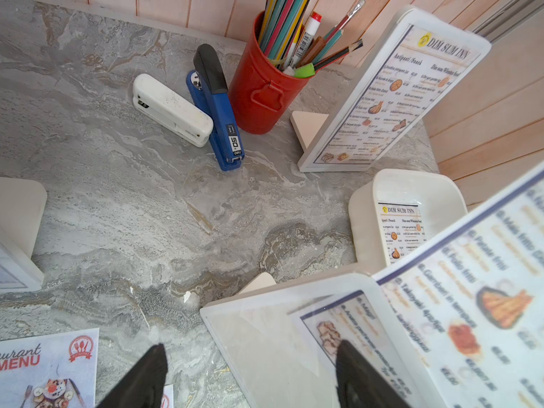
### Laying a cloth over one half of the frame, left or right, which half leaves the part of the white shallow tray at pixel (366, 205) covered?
Right

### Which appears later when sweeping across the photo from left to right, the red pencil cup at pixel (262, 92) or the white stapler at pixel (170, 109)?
The red pencil cup

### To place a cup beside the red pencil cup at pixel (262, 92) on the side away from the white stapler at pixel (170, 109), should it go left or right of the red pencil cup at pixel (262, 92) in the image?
Right

